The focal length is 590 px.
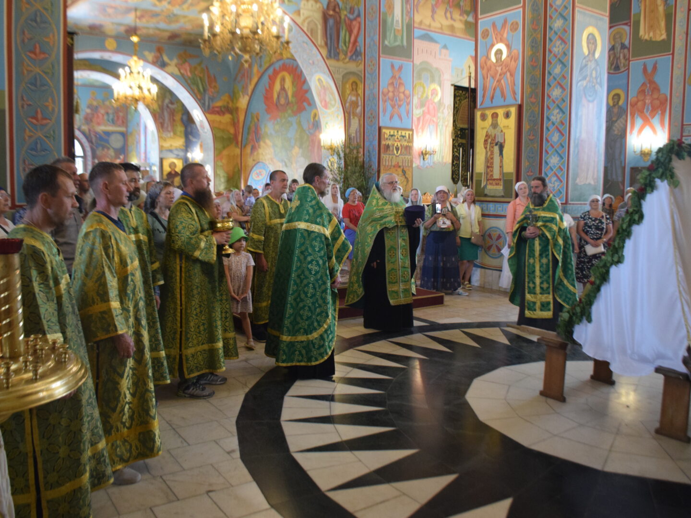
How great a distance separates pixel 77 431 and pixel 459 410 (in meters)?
2.85

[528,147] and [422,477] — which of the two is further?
[528,147]

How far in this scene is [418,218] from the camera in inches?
267

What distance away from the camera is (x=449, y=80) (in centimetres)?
1604

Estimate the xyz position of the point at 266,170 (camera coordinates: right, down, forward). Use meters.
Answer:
(-2.39, -2.66, 17.63)

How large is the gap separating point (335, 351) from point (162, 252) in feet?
6.86

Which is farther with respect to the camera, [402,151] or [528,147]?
[402,151]

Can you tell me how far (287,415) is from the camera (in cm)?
429

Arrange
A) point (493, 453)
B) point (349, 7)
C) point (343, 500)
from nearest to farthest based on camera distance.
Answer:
point (343, 500) < point (493, 453) < point (349, 7)

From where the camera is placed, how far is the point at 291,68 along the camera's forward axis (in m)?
15.9

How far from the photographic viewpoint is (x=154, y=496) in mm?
3101

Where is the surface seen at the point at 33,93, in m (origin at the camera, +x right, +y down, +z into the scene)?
(-3.13, -1.66, 5.81)

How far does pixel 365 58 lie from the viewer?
11.5m

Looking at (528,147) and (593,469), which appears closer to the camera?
(593,469)

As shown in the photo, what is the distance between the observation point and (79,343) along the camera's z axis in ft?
8.50

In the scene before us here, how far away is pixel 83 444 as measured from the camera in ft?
8.00

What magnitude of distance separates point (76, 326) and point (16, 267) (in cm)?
111

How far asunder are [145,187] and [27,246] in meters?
8.09

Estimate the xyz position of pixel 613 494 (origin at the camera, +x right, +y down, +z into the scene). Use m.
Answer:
(1.44, 1.27, 3.19)

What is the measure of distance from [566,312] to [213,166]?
50.7 feet

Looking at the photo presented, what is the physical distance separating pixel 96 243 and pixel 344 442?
1.98 metres

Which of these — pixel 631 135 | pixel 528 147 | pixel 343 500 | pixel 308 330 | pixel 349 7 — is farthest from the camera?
pixel 631 135

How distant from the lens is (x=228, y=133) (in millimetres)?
18794
